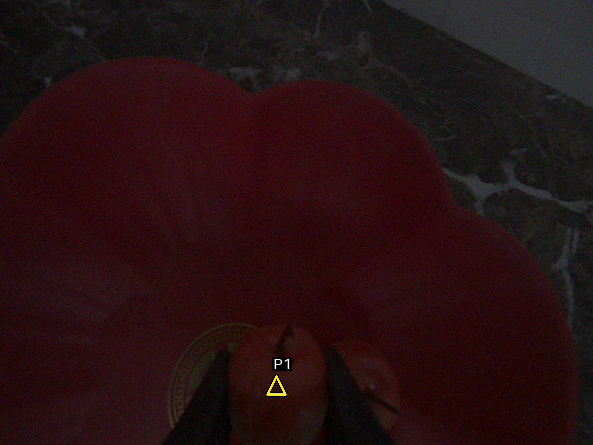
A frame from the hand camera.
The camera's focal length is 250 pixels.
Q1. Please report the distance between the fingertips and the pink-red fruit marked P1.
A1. About 0.9 in

